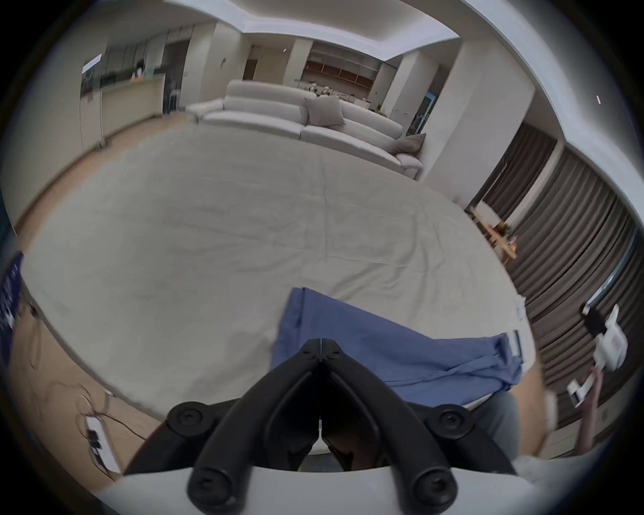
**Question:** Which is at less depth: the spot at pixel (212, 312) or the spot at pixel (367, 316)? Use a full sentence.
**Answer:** Depth-wise, of the spot at pixel (212, 312) and the spot at pixel (367, 316), the nearer is the spot at pixel (212, 312).

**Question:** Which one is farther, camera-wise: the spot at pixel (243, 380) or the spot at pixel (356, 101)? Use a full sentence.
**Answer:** Comparing the spot at pixel (243, 380) with the spot at pixel (356, 101), the object at greater depth is the spot at pixel (356, 101).

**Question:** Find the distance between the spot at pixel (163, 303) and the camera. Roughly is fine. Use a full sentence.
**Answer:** The camera sees the spot at pixel (163, 303) at a depth of 21 centimeters.

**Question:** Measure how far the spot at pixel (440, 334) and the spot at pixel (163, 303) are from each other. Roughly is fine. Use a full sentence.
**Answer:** The distance from the spot at pixel (440, 334) to the spot at pixel (163, 303) is 51 centimeters.

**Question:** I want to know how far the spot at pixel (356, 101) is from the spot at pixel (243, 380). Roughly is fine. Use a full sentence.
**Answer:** The real-world distance between the spot at pixel (356, 101) and the spot at pixel (243, 380) is approximately 415 centimeters.

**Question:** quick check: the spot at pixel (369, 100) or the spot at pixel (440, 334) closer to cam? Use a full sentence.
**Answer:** Comparing the spot at pixel (369, 100) with the spot at pixel (440, 334), the nearer to the camera is the spot at pixel (440, 334).

